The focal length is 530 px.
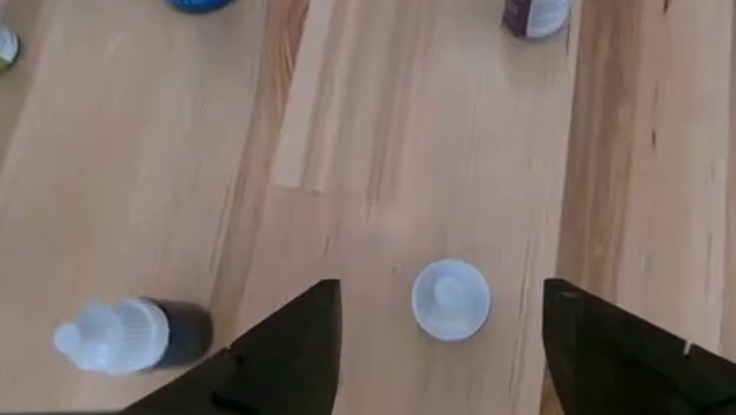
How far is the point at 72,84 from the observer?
0.19m

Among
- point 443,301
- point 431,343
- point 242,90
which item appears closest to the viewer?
point 443,301

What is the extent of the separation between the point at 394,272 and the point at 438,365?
0.03m

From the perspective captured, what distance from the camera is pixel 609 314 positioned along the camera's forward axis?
0.08 metres

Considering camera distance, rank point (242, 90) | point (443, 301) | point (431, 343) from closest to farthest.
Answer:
1. point (443, 301)
2. point (431, 343)
3. point (242, 90)

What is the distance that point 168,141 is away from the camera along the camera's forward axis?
0.17 metres

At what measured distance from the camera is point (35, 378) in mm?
163

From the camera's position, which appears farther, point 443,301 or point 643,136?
point 643,136

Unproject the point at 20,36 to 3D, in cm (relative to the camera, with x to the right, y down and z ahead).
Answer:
(-12.3, -6.1, 19.4)

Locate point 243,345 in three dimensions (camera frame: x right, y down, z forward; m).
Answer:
(-0.017, 0.019, 0.076)

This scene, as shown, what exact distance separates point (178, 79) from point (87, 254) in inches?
2.48

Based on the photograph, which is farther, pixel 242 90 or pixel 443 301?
pixel 242 90

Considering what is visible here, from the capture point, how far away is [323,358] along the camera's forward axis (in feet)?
0.29

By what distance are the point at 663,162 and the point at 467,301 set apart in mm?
77

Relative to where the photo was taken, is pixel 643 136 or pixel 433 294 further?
pixel 643 136

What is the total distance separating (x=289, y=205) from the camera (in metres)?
0.16

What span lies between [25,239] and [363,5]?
13.2cm

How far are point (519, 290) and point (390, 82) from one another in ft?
0.24

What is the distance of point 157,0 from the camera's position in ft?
0.62

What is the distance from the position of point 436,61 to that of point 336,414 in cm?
10.8

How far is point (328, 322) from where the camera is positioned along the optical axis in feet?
0.29

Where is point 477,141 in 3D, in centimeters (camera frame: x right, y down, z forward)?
(3.3, -2.0, 15.7)

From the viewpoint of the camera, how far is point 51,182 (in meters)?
0.18
